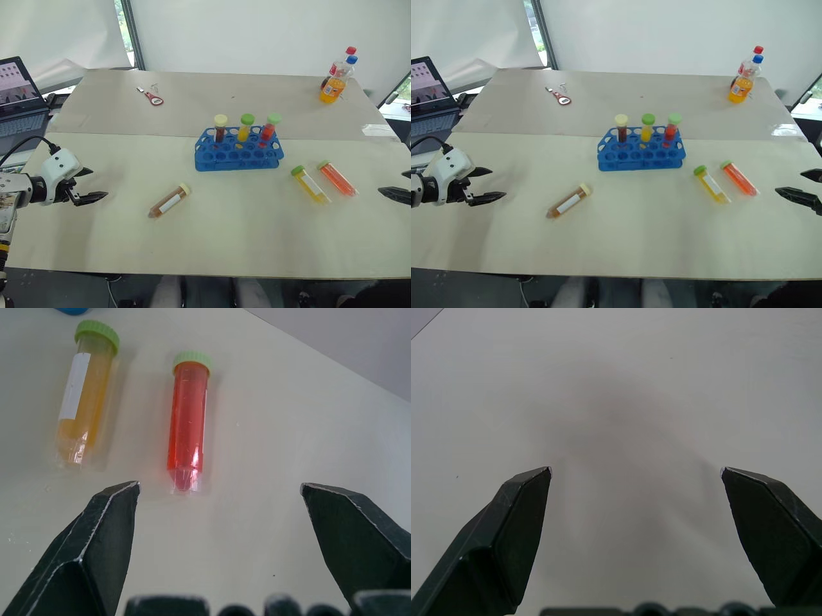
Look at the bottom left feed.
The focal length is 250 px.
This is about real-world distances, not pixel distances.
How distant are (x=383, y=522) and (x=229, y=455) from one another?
6.87 inches

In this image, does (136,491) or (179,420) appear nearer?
(136,491)

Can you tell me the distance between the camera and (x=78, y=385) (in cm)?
20.0

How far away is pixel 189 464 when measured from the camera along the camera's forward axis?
0.201 meters

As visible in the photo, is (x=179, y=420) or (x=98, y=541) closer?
(x=98, y=541)

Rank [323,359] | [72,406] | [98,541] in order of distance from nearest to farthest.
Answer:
[98,541]
[72,406]
[323,359]

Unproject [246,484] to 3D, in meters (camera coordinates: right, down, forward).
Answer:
(0.040, 0.021, 0.230)

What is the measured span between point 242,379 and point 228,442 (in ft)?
0.245

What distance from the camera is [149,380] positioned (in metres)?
0.241

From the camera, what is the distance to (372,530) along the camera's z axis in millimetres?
64

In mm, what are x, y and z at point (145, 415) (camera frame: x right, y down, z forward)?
(-52, -42, 230)

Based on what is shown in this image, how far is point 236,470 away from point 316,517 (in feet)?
0.470

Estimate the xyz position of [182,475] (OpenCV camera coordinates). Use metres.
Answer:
(-0.016, 0.011, 0.202)

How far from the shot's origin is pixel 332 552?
0.263 ft

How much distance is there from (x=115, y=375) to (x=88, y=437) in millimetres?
75

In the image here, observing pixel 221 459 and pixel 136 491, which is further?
pixel 221 459

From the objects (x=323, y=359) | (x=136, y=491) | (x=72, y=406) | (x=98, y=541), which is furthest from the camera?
(x=323, y=359)

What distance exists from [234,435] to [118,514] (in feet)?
0.592

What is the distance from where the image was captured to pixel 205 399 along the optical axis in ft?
0.743

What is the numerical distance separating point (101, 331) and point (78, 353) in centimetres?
2.6

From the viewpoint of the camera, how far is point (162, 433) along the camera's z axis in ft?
0.752

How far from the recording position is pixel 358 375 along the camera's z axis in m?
0.306
